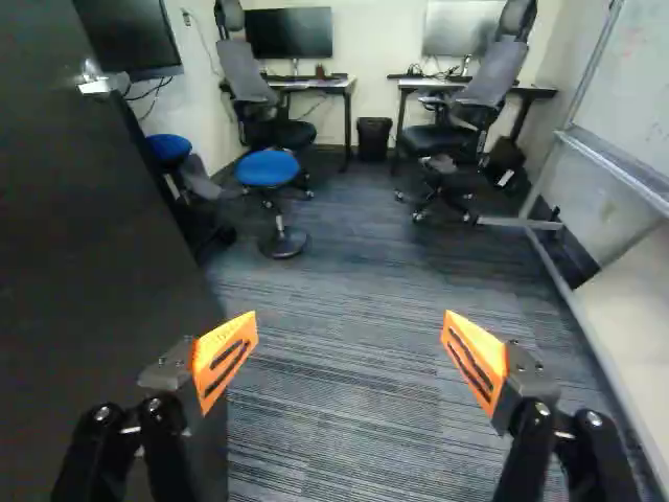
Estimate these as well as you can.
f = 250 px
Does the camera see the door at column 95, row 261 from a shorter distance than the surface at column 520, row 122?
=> Yes
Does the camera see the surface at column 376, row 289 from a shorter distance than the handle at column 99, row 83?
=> No
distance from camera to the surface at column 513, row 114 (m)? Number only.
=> 2.374
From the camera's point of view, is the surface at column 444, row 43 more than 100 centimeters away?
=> Yes
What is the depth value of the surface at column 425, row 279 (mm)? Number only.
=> 1435
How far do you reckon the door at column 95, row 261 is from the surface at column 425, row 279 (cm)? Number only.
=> 136.0
